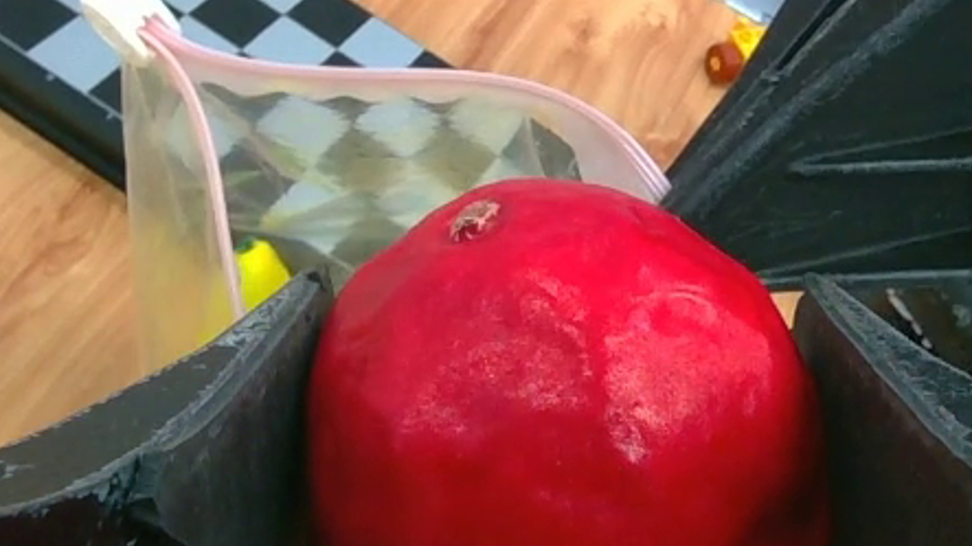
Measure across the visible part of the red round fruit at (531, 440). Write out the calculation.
Actual span ≈ 6.2 cm
Edges: (308, 440), (821, 440)
Apparent span = 821 − 308 = 513 px
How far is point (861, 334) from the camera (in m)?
0.118
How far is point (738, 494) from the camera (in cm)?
10.4
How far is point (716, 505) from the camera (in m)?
0.102
